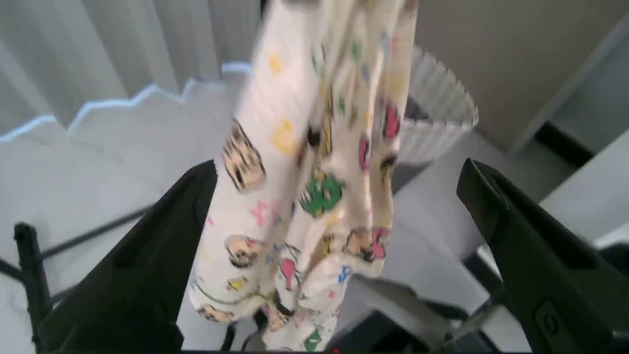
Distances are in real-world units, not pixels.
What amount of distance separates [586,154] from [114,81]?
6.046 ft

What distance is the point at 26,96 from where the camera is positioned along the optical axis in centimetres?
105.0

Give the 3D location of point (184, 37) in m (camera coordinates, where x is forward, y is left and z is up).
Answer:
(1.193, 0.489, 0.538)

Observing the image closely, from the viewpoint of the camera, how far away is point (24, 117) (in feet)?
3.58

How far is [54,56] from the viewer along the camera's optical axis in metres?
1.02

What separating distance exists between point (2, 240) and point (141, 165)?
0.41 m

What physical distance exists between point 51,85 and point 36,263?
23.58 inches

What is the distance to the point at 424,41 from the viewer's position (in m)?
1.41

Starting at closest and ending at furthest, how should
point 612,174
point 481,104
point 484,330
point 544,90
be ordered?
point 484,330, point 612,174, point 544,90, point 481,104

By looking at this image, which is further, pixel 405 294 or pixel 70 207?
pixel 70 207

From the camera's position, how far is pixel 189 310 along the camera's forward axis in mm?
826

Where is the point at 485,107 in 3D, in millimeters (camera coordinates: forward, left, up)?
(1302, -710, 296)

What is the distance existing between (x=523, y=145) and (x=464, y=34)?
19.69 inches

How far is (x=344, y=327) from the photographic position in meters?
0.61

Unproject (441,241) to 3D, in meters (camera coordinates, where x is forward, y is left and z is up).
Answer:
(1.033, -0.420, -0.203)

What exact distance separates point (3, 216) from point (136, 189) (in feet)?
1.18

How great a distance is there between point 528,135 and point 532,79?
21.2cm

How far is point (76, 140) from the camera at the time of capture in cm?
111.8

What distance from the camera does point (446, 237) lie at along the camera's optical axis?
104.5 centimetres

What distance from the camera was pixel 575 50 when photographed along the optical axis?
1.01 metres

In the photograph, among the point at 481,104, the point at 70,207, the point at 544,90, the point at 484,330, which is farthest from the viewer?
the point at 481,104

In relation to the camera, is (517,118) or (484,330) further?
(517,118)

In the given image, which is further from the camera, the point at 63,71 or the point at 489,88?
the point at 489,88
